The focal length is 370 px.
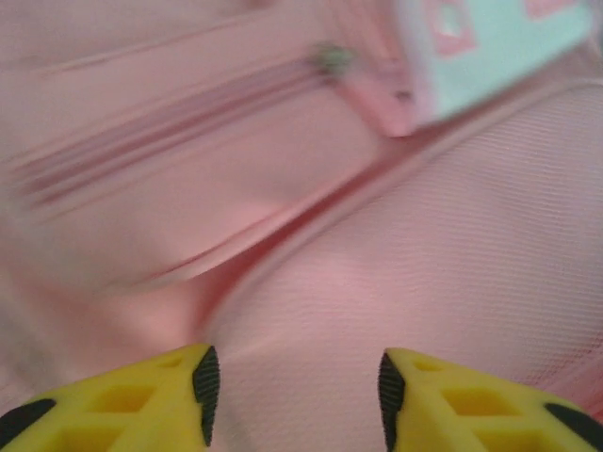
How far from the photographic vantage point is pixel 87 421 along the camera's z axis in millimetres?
60

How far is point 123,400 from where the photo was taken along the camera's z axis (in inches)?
2.86

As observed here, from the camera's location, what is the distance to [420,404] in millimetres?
68

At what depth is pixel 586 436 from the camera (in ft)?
0.18

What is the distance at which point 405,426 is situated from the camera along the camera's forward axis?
0.249 ft

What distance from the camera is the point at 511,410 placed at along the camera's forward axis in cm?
6.4

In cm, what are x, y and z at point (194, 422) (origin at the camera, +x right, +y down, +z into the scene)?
(-2.2, 4.2, 7.9)

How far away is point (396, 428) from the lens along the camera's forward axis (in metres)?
0.08

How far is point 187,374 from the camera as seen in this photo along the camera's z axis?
7.6cm

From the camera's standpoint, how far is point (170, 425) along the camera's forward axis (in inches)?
2.58

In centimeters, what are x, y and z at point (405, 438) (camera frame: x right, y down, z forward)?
(2.3, 4.3, 7.6)

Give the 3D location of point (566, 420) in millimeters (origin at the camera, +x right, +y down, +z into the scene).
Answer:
(44, 31, 60)
